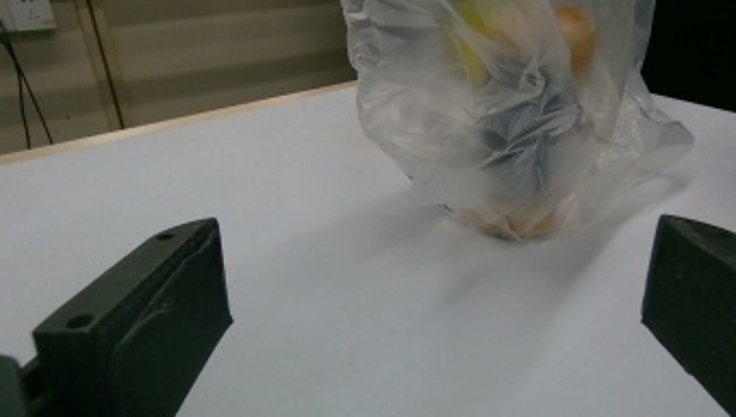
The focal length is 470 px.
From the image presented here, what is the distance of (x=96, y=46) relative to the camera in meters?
1.371

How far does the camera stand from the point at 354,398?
0.199 meters

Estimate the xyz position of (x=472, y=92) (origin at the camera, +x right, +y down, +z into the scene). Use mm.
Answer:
(52, -58, 233)

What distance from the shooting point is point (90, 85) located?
4.633 feet

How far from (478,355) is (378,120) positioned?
129mm

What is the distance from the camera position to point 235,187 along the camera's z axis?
0.358 meters

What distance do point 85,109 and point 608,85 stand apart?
5.062 feet

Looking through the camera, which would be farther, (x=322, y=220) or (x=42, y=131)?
(x=42, y=131)

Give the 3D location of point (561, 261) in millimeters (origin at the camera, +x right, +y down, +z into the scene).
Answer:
(116, 32, 278)

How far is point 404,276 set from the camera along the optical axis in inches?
10.52

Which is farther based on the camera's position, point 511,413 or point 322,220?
point 322,220

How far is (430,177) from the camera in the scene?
249 mm

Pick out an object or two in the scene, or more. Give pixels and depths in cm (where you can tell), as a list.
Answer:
- cable (18,66)
- bag (509,85): 22.2 cm

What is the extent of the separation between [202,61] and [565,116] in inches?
60.61

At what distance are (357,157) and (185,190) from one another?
13.8 centimetres

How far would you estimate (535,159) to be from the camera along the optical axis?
0.243 metres

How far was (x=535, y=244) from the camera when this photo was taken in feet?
0.963

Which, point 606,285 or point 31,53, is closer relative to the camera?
point 606,285
